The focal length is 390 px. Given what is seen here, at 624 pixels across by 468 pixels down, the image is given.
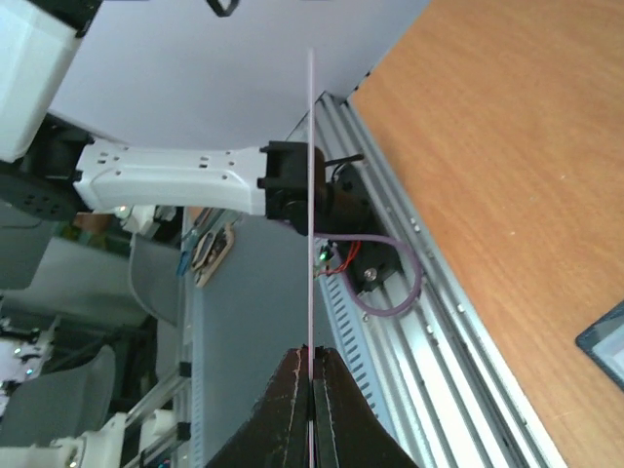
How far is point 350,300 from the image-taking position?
1.539 ft

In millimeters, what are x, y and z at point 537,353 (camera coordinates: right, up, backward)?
(176, -94, -293)

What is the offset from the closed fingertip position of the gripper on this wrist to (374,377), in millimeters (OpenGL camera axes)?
(69, -121, -308)

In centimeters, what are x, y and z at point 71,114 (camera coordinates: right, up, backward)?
(-40.5, 19.9, -64.7)

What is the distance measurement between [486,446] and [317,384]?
30.0 cm

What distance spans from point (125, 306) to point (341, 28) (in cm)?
315.5

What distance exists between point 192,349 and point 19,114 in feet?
1.923

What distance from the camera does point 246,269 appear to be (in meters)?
0.718

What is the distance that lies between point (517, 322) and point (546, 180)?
0.125 m

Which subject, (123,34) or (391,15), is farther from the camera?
(391,15)

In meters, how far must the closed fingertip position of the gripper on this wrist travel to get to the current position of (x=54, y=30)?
0.281

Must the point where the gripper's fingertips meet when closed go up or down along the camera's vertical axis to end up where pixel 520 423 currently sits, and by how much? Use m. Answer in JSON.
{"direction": "down", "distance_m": 0.113}

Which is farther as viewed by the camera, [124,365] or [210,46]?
[124,365]

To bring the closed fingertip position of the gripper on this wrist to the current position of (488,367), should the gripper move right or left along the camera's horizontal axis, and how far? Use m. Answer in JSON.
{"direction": "right", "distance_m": 0.151}

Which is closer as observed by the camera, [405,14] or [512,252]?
[512,252]

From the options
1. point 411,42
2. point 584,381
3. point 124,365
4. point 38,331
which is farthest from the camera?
point 124,365

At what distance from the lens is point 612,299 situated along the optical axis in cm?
26.7

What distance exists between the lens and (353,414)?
61mm

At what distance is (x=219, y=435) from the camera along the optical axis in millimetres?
600

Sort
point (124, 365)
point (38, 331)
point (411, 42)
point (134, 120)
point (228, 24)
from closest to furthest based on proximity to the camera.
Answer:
point (411, 42) < point (228, 24) < point (134, 120) < point (38, 331) < point (124, 365)

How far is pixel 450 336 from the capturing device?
14.04 inches

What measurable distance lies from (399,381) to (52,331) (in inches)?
130.41

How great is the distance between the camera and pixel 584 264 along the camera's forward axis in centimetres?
28.7

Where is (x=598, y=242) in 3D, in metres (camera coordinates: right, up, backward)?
(0.218, -0.008, -0.285)

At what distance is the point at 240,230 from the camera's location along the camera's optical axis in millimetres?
795

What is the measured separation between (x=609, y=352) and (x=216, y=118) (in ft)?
2.145

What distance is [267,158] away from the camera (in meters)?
0.412
